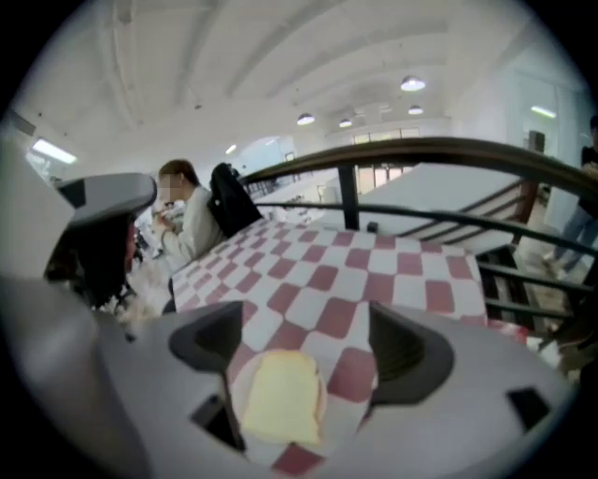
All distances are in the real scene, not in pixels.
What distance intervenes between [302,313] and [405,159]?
486 millimetres

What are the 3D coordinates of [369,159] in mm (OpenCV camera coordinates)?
(211, -241, 385)

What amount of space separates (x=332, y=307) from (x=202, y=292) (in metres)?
0.421

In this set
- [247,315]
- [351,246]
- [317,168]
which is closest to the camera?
[247,315]

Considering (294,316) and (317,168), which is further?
(317,168)

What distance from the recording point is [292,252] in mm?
471

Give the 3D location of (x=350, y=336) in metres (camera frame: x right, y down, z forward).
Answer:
(0.086, 0.175, 0.210)

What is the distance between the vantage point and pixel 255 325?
0.890 ft

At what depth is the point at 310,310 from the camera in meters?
0.276

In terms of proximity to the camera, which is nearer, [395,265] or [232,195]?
[395,265]

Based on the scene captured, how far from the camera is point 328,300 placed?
0.285 m

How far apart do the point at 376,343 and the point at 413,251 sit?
36.5cm

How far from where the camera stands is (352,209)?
21.04 inches

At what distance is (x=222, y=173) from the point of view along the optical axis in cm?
70.7

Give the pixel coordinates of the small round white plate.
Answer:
(324, 400)

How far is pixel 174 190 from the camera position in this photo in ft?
2.021

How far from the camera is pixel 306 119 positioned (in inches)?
132.84

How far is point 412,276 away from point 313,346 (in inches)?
10.19
